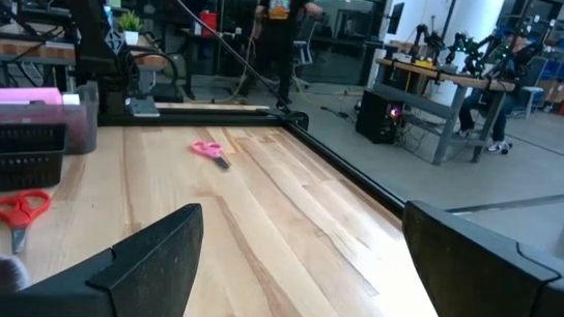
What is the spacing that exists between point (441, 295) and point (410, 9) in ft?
15.407

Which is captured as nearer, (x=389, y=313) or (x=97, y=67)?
(x=389, y=313)

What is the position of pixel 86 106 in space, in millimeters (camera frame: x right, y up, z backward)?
(-296, 79, -505)

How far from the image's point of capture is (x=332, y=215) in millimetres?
462

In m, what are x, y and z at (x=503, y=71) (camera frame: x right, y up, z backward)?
(2.059, 0.805, -3.119)

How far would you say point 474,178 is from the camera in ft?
9.565

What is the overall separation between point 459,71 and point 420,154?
2.721ft

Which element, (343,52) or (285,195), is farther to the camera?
(343,52)

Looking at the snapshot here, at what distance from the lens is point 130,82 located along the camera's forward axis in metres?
0.646

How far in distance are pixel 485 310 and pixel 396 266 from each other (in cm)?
33.2

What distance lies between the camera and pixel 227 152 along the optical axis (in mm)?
611

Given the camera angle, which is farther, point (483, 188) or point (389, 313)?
point (483, 188)

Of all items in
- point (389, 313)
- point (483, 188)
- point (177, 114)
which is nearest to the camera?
point (389, 313)

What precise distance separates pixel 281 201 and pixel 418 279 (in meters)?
0.201

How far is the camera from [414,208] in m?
0.100

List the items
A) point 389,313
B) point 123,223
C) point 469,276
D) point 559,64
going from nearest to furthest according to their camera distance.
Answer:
1. point 469,276
2. point 389,313
3. point 123,223
4. point 559,64

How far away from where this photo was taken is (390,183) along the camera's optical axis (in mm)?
2544

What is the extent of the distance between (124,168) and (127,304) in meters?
0.485

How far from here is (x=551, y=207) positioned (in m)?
2.611

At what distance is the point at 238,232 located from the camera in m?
0.395

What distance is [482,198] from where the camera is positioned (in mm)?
2553

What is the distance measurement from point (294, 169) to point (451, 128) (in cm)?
287.4

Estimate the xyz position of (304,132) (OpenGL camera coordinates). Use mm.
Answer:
(49, 59, -748)
